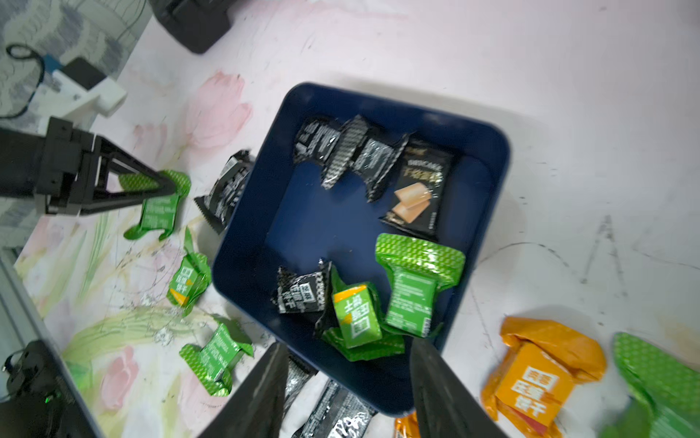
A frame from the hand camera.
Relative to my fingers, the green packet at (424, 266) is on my right.
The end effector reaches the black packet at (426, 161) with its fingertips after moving 7 centimeters right, 3 centimeters up and 14 centimeters forward.
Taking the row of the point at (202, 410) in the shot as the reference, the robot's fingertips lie above it.
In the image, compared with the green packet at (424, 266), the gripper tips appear lower.
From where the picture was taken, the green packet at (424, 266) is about 19 centimeters away.
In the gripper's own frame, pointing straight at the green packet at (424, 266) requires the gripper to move down.
